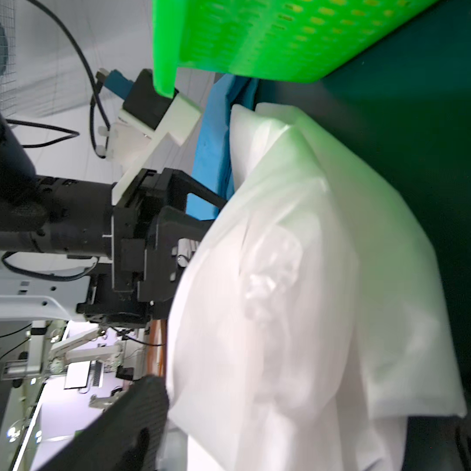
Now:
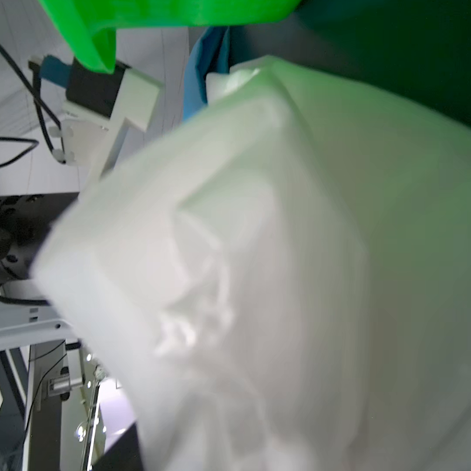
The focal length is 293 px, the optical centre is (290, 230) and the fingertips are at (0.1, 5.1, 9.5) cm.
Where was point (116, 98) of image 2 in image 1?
[163, 115]
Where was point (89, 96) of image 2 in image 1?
[140, 108]
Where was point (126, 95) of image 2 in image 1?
[173, 115]
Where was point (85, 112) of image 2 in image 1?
[134, 120]
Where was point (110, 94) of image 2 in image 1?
[158, 110]
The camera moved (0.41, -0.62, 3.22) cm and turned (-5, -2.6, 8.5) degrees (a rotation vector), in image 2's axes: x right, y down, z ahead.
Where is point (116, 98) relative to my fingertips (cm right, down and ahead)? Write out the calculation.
Same point in image 1: (163, 115)
Lens distortion: small, but non-square pixels can throw off triangulation
Depth ~ 21.1 cm
Right of the camera ~ -12.6 cm
Down from the camera ~ -8.9 cm
Offset = (right, down, depth) - fingertips = (-12.6, -8.9, 21.1) - (0.1, 5.1, 9.5) = (-12.7, -14.0, 11.6) cm
Between the fingers? no
